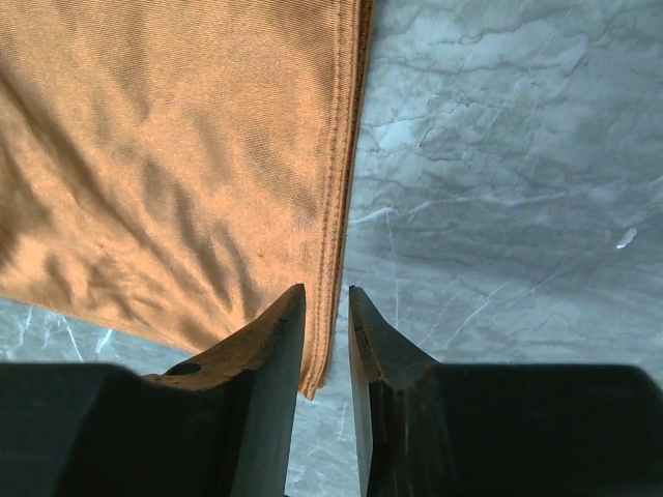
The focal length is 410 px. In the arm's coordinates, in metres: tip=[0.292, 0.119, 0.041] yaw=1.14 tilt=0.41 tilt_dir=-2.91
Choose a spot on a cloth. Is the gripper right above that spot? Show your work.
Cloth: at (178, 135)
Going straight down, the gripper lands at: (345, 254)
Error right in the picture ≈ -0.068 m
Error up in the picture ≈ 0.047 m
Picture right, in the arm's axes = (cos(yaw), sin(yaw)) = (cos(1.14), sin(1.14)) = (0.418, 0.909)
Picture up, in the arm's axes = (-sin(yaw), cos(yaw)) = (-0.909, 0.418)
Move = error right × picture right + error up × picture up = -0.068 × (0.418, 0.909) + 0.047 × (-0.909, 0.418) = (-0.071, -0.042) m
Goal = tip + move = (0.292, 0.119) + (-0.071, -0.042) = (0.221, 0.077) m
Distance to move = √((-0.071)² + (-0.042)²) = 0.082 m
Lined up (within 0.02 m)? 0.082 ≥ 0.02, so no
